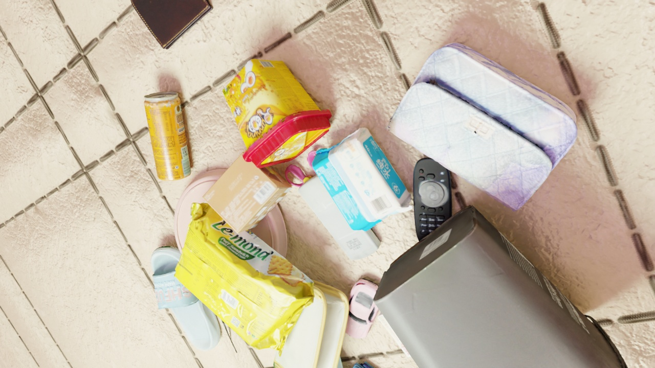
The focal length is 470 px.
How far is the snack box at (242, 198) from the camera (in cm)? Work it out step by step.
Endpoints: (275, 171), (226, 223)
Physical span ≈ 10.9 cm
Span in the image = √((275 − 226)² + (223 − 171)²) = 71 px
Distance = focal length × physical span / span in the image = 470 × 10.9 / 71 = 72.2 cm
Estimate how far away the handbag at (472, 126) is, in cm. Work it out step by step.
Endpoints: (415, 79), (556, 165)
Physical span ≈ 19.8 cm
Span in the image = √((556 − 415)² + (165 − 79)²) = 165 px
Distance = focal length × physical span / span in the image = 470 × 19.8 / 165 = 56.4 cm
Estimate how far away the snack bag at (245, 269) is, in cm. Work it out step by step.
Endpoints: (191, 205), (312, 302)
Physical span ≈ 24.9 cm
Span in the image = √((312 − 191)² + (302 − 205)²) = 155 px
Distance = focal length × physical span / span in the image = 470 × 24.9 / 155 = 75.5 cm
